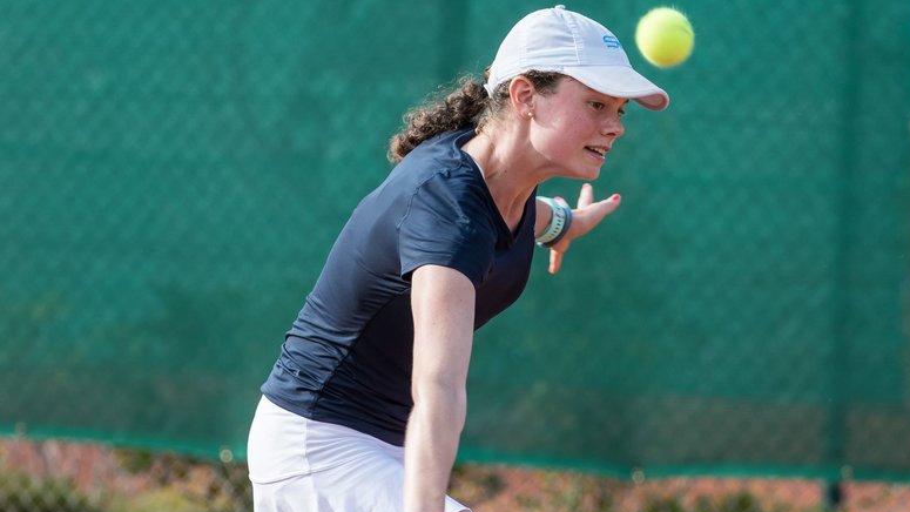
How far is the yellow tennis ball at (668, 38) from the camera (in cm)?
851.6
